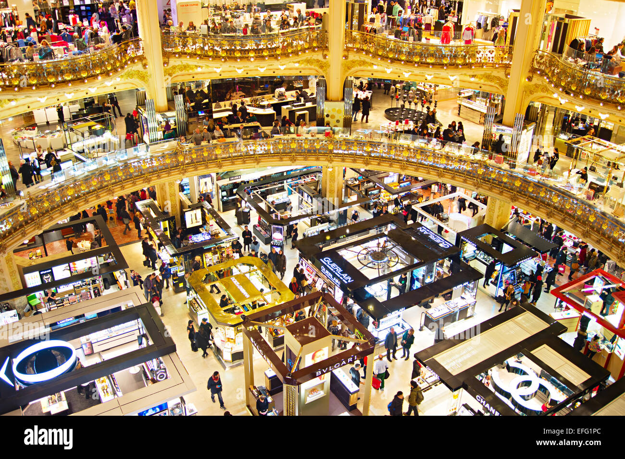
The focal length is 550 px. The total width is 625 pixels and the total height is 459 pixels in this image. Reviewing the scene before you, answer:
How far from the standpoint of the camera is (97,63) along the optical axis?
22.3 m

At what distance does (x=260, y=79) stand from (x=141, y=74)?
11569mm

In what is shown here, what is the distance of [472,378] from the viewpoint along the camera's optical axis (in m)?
16.6

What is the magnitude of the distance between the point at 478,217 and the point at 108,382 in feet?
63.2

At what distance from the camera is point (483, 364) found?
1705 centimetres

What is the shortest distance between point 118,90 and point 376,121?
14772 mm

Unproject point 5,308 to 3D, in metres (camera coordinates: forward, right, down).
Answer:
(19.30, -10.76, 2.76)

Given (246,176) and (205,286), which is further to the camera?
(246,176)

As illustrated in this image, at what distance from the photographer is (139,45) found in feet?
80.3

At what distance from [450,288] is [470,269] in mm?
1714

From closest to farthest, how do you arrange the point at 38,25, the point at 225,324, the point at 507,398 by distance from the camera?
the point at 507,398, the point at 225,324, the point at 38,25

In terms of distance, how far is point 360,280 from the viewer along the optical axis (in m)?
21.6

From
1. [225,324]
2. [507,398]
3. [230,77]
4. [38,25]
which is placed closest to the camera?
[507,398]

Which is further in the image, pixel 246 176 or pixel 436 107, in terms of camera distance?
pixel 436 107

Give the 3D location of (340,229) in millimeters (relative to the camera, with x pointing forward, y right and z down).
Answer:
(24953, 1275, 0)

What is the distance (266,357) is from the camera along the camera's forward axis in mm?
16250

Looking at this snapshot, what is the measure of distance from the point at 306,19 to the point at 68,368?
872 inches

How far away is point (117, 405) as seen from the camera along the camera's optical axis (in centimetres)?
1459

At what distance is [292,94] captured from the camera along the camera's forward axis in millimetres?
34406

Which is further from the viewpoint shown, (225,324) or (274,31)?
(274,31)

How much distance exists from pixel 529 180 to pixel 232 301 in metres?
12.8

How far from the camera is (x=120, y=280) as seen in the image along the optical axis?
22.5 metres

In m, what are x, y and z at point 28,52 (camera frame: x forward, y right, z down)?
(20.86, -10.78, -6.72)
